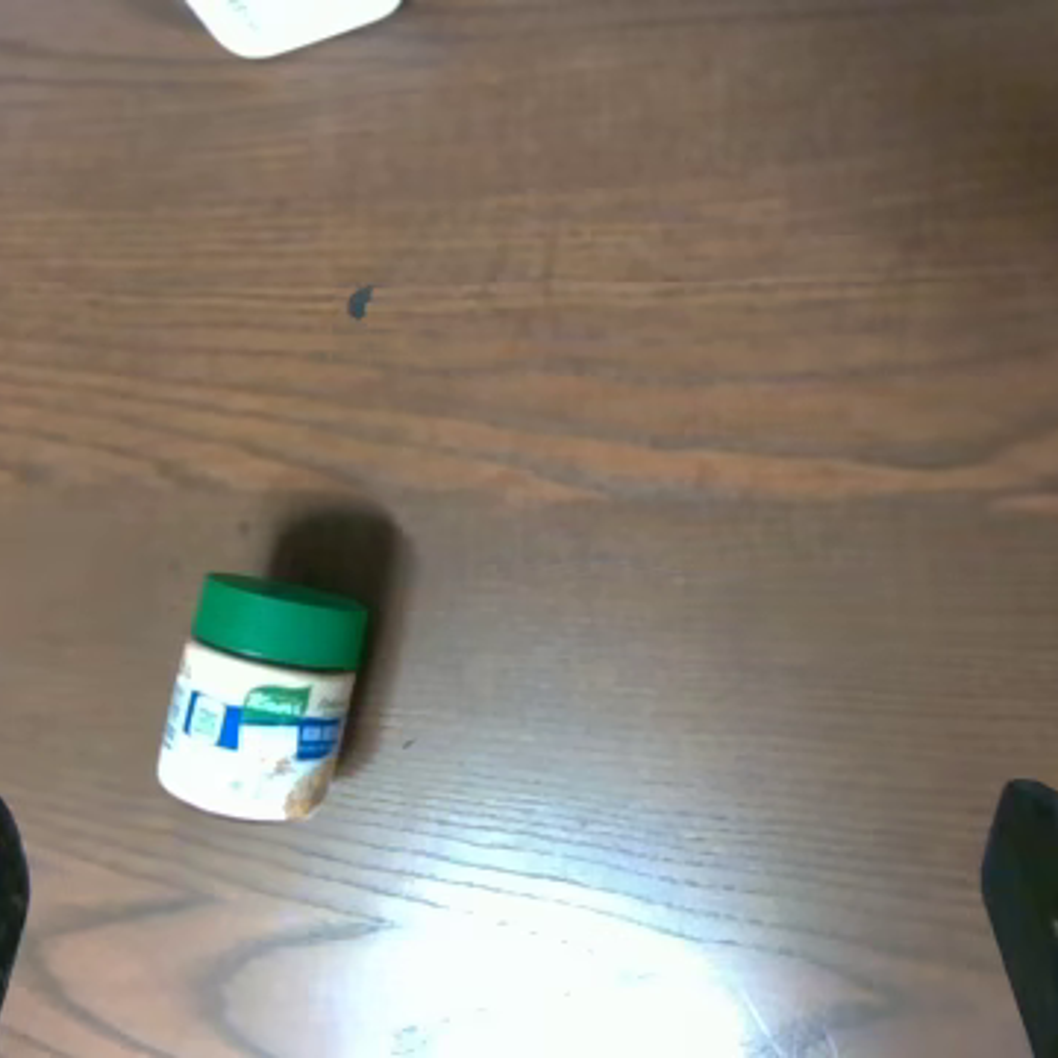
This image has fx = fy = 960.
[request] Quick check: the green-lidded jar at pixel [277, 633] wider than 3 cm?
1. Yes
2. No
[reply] 1
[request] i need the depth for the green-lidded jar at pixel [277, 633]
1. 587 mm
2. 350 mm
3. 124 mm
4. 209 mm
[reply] 2
